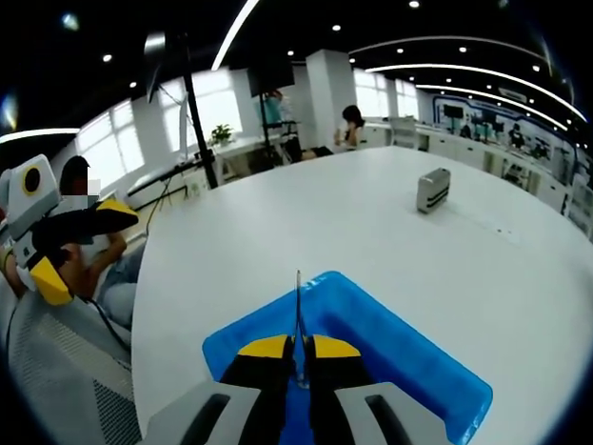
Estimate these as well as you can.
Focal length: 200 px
* **the container at (x=400, y=352) depth value:** 10.5 centimetres
* **pixel (x=271, y=250) depth from viewpoint:** 28.7 centimetres
* **estimated 3D distance, pixel (x=154, y=356) to the container at (x=400, y=352):** 23.7 centimetres
* **distance pixel (x=260, y=213) to pixel (x=442, y=318):** 35.0 centimetres
* **range to pixel (x=182, y=161):** 57.4 centimetres
* **pixel (x=154, y=356) observed depth:** 14.0 centimetres
* **camera distance difference pixel (x=260, y=213) vs pixel (x=442, y=318):** 25.1 centimetres
* **camera depth of pixel (x=218, y=104):** 333.0 centimetres
